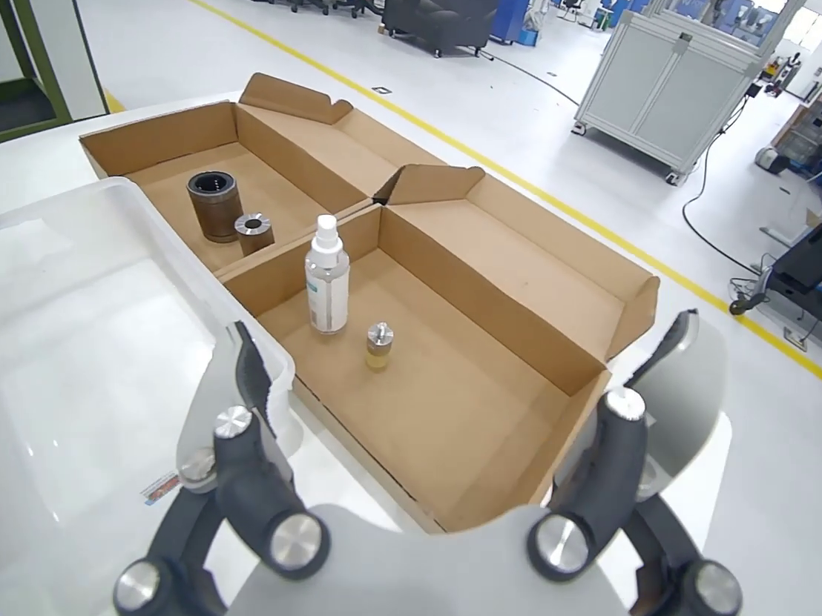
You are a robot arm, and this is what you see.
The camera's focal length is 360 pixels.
Not the length, the width: how wide is the dark cylindrical bushing at pixel x=214, y=195? Round it. Don't use digits.
Two inches.
